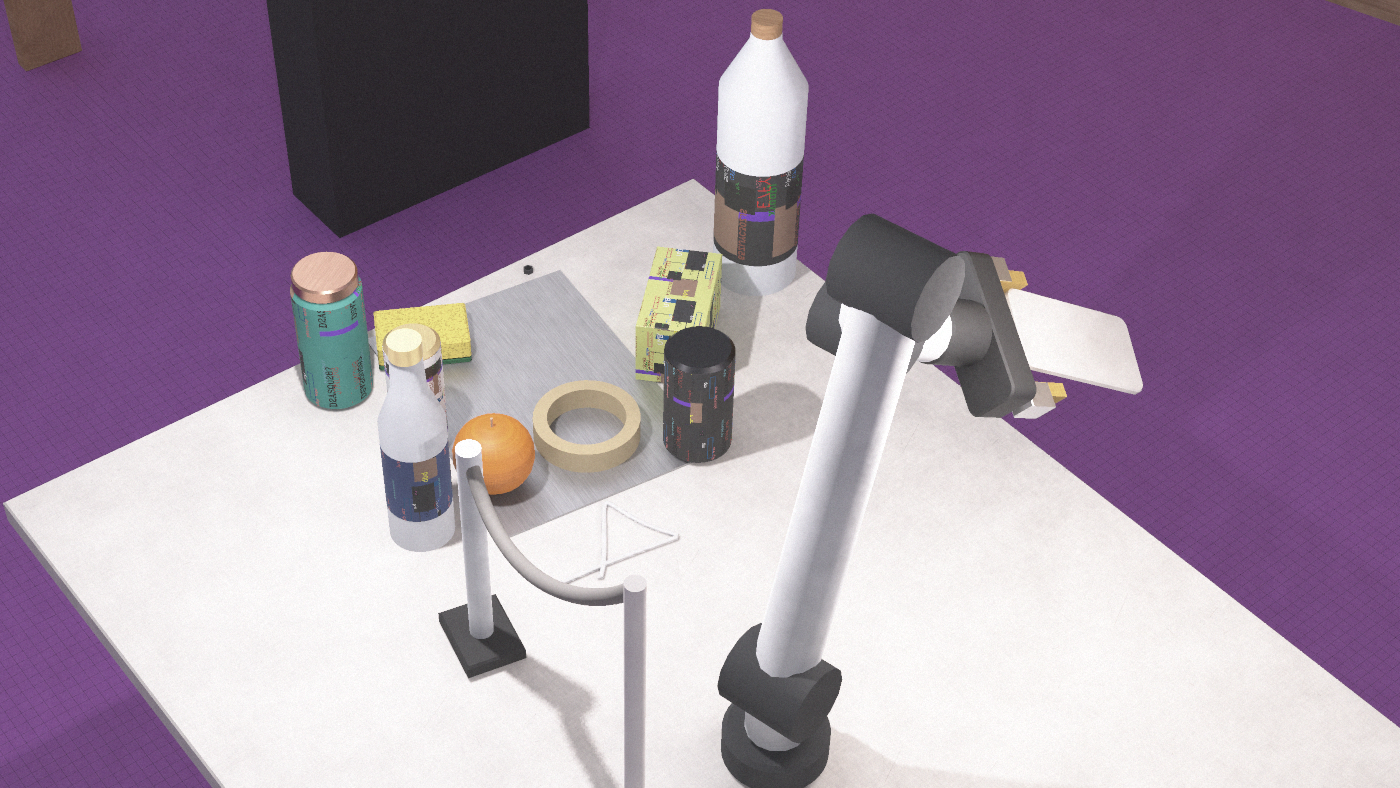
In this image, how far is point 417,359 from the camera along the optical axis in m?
1.769

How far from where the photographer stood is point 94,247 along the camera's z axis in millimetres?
3547

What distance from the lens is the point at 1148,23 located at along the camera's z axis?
412.6 centimetres

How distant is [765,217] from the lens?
6.906ft

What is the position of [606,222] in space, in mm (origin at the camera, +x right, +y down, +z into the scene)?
(-101, -185, 2259)

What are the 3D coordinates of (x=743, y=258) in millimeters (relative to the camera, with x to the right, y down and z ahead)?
(45, -139, 2143)

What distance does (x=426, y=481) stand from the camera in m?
1.843

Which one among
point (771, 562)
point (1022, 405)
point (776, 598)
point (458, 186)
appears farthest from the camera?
point (458, 186)

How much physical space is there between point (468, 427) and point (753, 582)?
298mm

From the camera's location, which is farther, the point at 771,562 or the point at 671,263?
the point at 671,263

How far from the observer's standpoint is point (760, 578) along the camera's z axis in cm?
188.9

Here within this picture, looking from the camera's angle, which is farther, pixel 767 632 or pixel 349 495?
pixel 349 495

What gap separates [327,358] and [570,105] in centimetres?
184.4

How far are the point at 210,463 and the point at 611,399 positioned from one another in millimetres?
385

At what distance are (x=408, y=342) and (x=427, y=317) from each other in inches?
12.91

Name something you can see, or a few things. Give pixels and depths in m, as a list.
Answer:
- jar [331,330]: 1.960 m

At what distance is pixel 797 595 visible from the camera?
161.4 cm

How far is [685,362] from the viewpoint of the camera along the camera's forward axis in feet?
6.274
